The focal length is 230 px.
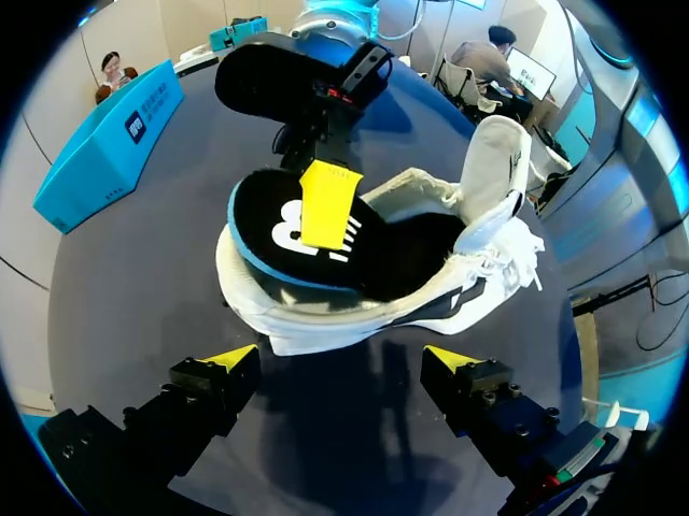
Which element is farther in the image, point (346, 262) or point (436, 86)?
point (436, 86)

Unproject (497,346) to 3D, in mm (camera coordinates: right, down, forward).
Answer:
(165, 89, 189)

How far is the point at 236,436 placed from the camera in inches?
5.72

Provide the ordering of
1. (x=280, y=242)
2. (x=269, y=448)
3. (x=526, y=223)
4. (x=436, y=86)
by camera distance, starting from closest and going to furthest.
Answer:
1. (x=280, y=242)
2. (x=269, y=448)
3. (x=526, y=223)
4. (x=436, y=86)

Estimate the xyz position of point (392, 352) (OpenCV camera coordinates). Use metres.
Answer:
(0.044, 0.078, 0.187)

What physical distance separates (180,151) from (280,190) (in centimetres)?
33.7

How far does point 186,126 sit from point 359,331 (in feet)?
1.574

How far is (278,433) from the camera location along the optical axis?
152mm

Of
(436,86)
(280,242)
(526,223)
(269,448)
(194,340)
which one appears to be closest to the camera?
(280,242)

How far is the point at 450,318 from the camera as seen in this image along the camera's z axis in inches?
6.55

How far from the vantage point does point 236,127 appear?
298 millimetres

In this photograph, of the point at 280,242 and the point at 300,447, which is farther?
the point at 300,447

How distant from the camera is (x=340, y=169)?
10.0 centimetres

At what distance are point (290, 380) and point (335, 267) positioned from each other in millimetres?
124

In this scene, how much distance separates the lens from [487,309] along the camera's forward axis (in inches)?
6.56

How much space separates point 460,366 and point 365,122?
1.167 feet

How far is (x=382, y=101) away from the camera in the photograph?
34.7cm

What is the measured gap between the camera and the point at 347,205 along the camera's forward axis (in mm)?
104

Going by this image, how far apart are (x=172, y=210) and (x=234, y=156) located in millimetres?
113

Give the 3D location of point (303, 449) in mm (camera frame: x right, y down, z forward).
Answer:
(-34, 163, 147)

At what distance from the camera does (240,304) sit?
3.86 inches

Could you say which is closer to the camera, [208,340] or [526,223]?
[208,340]

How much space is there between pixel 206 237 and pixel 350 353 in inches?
7.62
